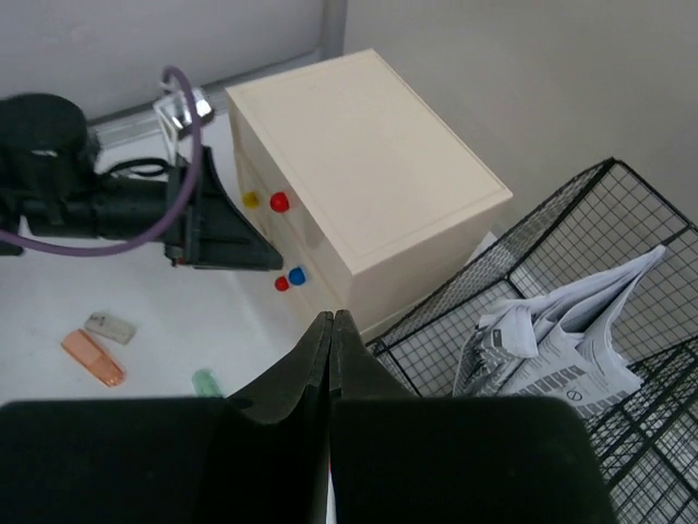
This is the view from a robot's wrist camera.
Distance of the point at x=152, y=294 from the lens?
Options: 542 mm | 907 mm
542 mm
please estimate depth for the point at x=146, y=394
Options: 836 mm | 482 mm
482 mm
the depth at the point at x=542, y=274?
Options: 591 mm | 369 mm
591 mm
